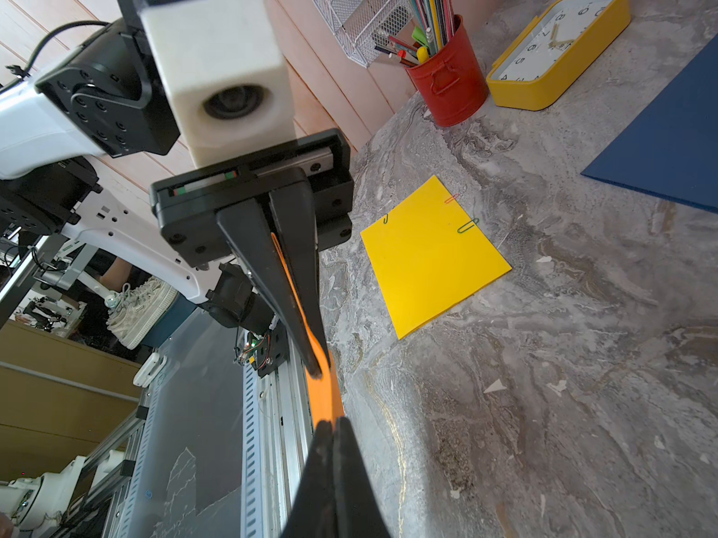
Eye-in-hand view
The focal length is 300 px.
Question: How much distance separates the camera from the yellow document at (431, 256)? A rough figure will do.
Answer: 16 inches.

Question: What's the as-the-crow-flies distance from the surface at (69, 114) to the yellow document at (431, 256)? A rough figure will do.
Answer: 15 inches.

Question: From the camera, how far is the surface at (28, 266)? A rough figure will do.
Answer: 27 inches.

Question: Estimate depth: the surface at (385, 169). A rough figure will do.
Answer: 23 inches.

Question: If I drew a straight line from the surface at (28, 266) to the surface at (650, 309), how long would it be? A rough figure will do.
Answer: 44 inches.

